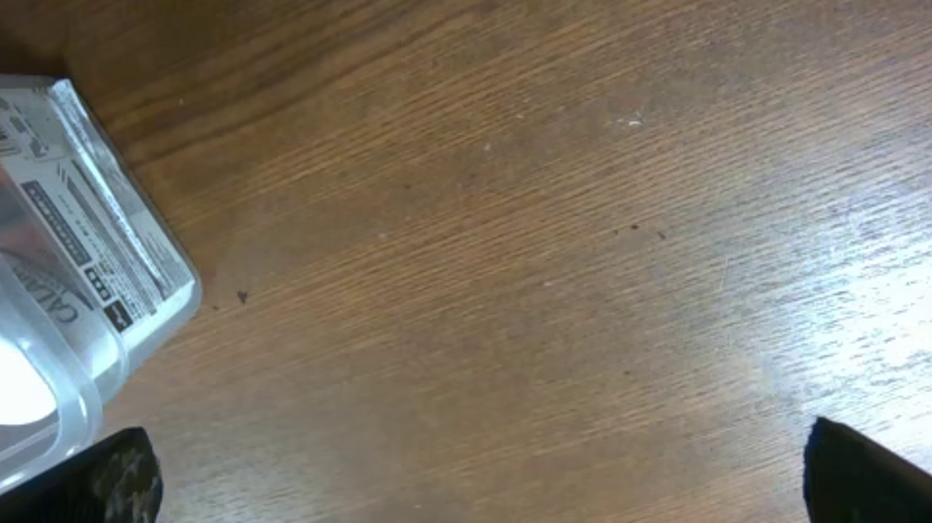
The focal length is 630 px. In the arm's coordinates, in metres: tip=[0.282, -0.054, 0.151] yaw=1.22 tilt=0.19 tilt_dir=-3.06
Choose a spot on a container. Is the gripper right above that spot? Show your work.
Container: pixel (6, 325)
Where the gripper would land: (492, 219)
Offset right in the picture ~ -0.129 m
Offset up in the picture ~ -0.009 m
Picture right, in the arm's axes = (cos(yaw), sin(yaw)) = (cos(1.22), sin(1.22)) = (0.344, 0.939)
Picture up, in the arm's axes = (-sin(yaw), cos(yaw)) = (-0.939, 0.344)
Move = offset right * picture right + offset up * picture up = -0.129 * (0.344, 0.939) + (-0.009) * (-0.939, 0.344) = (-0.036, -0.124) m
New position = tip + move = (0.282, -0.054) + (-0.036, -0.124) = (0.246, -0.178) m
Length of the move = sqrt((-0.036)**2 + (-0.124)**2) = 0.129 m
Lined up (within 0.02 m)? 0.129 >= 0.02, so no
